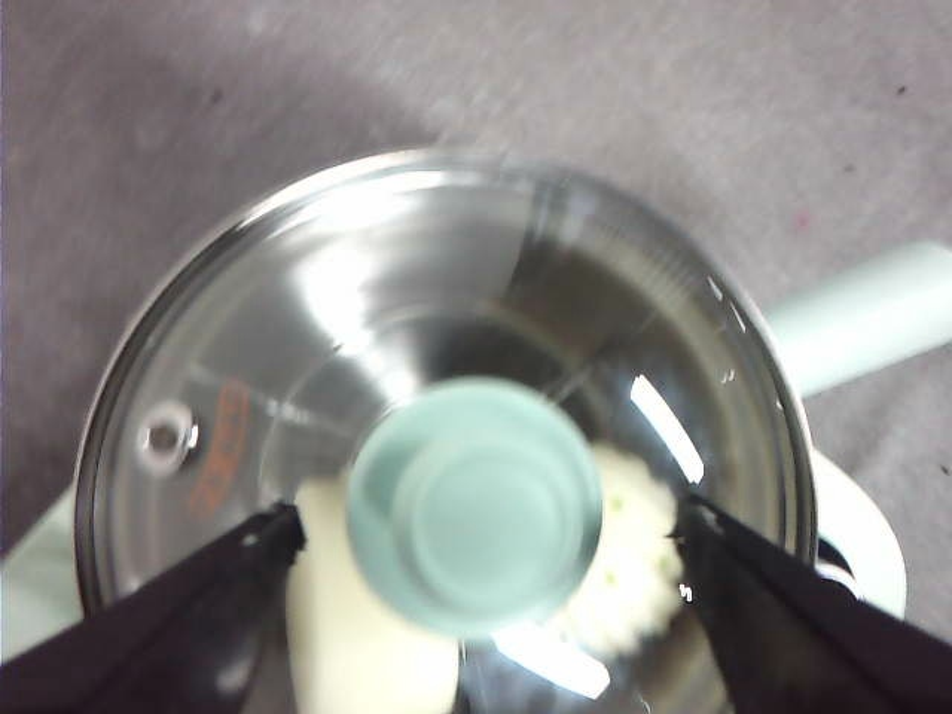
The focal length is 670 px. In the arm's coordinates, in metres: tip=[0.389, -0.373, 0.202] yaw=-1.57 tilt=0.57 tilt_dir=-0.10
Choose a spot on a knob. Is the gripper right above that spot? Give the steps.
Knob: pixel (476, 507)
Spot straight below the gripper: (492, 520)
Offset right in the image: about -0.004 m
Offset up in the image: about 0.003 m
Image right, in the arm's axes = (cos(yaw), sin(yaw)) = (cos(-1.57), sin(-1.57)) = (0.001, -1.000)
Image up, in the arm's axes = (-sin(yaw), cos(yaw)) = (1.000, 0.001)
Move = offset right * image right + offset up * image up = -0.004 * (0.001, -1.000) + 0.003 * (1.000, 0.001) = (0.003, 0.004) m
Goal = tip + move = (0.389, -0.373) + (0.003, 0.004) = (0.392, -0.369) m
Length of the move = sqrt(0.003^2 + 0.004^2) = 0.005 m
Lined up (within 0.02 m)? 0.005 < 0.02, so yes
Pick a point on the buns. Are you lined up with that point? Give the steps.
Buns: pixel (632, 552)
Spot straight below the gripper: (492, 520)
Offset right in the image: about 0.039 m
Offset up in the image: about -0.010 m
Image right, in the arm's axes = (cos(yaw), sin(yaw)) = (cos(-1.57), sin(-1.57)) = (0.001, -1.000)
Image up, in the arm's axes = (-sin(yaw), cos(yaw)) = (1.000, 0.001)
Move = offset right * image right + offset up * image up = 0.039 * (0.001, -1.000) + (-0.010) * (1.000, 0.001) = (-0.010, -0.039) m
Goal = tip + move = (0.389, -0.373) + (-0.010, -0.039) = (0.379, -0.412) m
Length of the move = sqrt((-0.010)^2 + (-0.039)^2) = 0.040 m
Lined up (within 0.02 m)? 0.040 >= 0.02, so no
